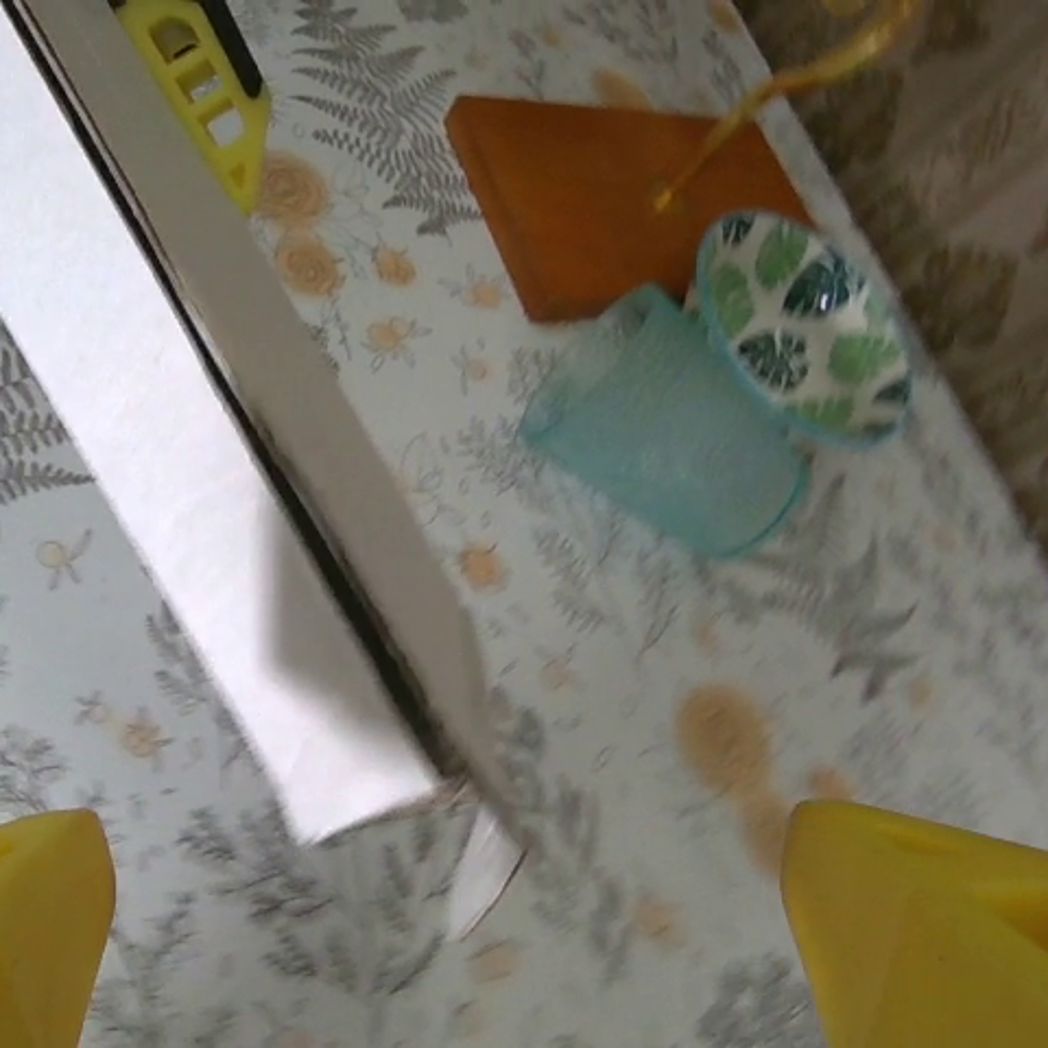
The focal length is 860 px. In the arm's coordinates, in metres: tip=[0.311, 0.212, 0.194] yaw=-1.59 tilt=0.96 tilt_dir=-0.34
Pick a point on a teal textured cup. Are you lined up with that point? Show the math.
Teal textured cup: at (642, 409)
Going straight down, the gripper lands at: (183, 907)
Error right in the image ≈ 0.130 m
Error up in the image ≈ 0.160 m
Image right, in the arm's axes = (cos(yaw), sin(yaw)) = (cos(-1.59), sin(-1.59)) = (-0.019, -1.000)
Image up, in the arm's axes = (-sin(yaw), cos(yaw)) = (1.000, -0.019)
Move = error right × image right + error up × image up = 0.130 × (-0.019, -1.000) + 0.160 × (1.000, -0.019) = (0.158, -0.133) m
Target = tip + move = (0.311, 0.212) + (0.158, -0.133) = (0.469, 0.079) m
Distance to move = √(0.158² + (-0.133)²) = 0.207 m
Lined up (within 0.02 m)? 0.207 ≥ 0.02, so no
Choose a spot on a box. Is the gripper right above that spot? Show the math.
Box: at (217, 431)
Going straight down, the gripper lands at: (183, 907)
Error right in the image ≈ -0.028 m (measured parallel to the ground, though from here the point appears right of the landing spot)
Error up in the image ≈ 0.055 m
Image right, in the arm's axes = (cos(yaw), sin(yaw)) = (cos(-1.59), sin(-1.59)) = (-0.019, -1.000)
Image up, in the arm's axes = (-sin(yaw), cos(yaw)) = (1.000, -0.019)
Move = error right × image right + error up × image up = -0.028 × (-0.019, -1.000) + 0.055 × (1.000, -0.019) = (0.056, 0.027) m
Target = tip + move = (0.311, 0.212) + (0.056, 0.027) = (0.367, 0.239) m
Distance to move = √(0.056² + 0.027²) = 0.062 m
Lined up (within 0.02 m)? 0.062 ≥ 0.02, so no
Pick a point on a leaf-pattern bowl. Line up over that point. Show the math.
Leaf-pattern bowl: at (808, 328)
Going straight down, the gripper lands at: (183, 907)
Error right in the image ≈ 0.271 m
Error up in the image ≈ 0.264 m
Image right, in the arm's axes = (cos(yaw), sin(yaw)) = (cos(-1.59), sin(-1.59)) = (-0.019, -1.000)
Image up, in the arm's axes = (-sin(yaw), cos(yaw)) = (1.000, -0.019)
Move = error right × image right + error up × image up = 0.271 × (-0.019, -1.000) + 0.264 × (1.000, -0.019) = (0.259, -0.276) m
Target = tip + move = (0.311, 0.212) + (0.259, -0.276) = (0.570, -0.064) m
Distance to move = √(0.259² + (-0.276)²) = 0.378 m
Already lined up (within 0.02 m)? 0.378 ≥ 0.02, so no
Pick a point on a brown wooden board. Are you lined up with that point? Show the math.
Brown wooden board: at (566, 180)
Going straight down, the gripper lands at: (183, 907)
Error right in the image ≈ 0.141 m
Error up in the image ≈ 0.321 m
Image right, in the arm's axes = (cos(yaw), sin(yaw)) = (cos(-1.59), sin(-1.59)) = (-0.019, -1.000)
Image up, in the arm's axes = (-sin(yaw), cos(yaw)) = (1.000, -0.019)
Move = error right × image right + error up × image up = 0.141 × (-0.019, -1.000) + 0.321 × (1.000, -0.019) = (0.318, -0.147) m
Target = tip + move = (0.311, 0.212) + (0.318, -0.147) = (0.629, 0.065) m
Distance to move = √(0.318² + (-0.147)²) = 0.350 m
Lined up (within 0.02 m)? 0.350 ≥ 0.02, so no
